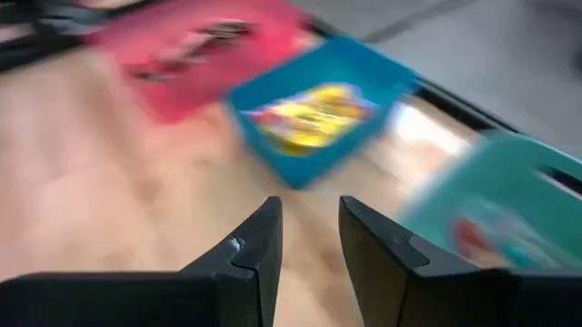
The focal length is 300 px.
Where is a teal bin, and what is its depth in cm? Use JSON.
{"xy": [497, 189], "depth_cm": 27.1}
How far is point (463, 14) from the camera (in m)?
2.25
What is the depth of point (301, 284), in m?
0.25
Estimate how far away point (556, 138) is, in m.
1.43
